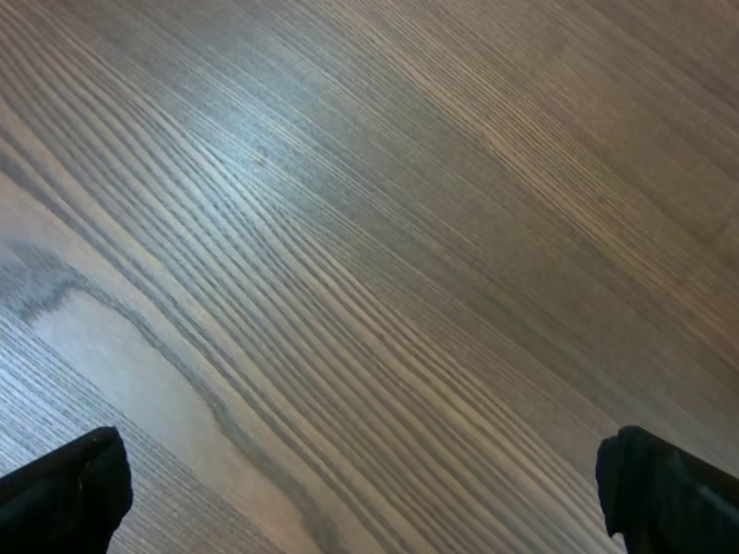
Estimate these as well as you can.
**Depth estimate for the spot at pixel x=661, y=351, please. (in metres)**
About 0.320 m

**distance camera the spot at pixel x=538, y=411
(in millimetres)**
About 309 mm

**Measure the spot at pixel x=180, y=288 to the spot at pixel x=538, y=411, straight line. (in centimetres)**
About 23.3 cm

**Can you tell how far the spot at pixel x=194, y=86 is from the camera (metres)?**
About 0.321 m

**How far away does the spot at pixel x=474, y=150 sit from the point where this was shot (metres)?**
About 0.329 m

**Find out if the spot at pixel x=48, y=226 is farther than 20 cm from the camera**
Yes

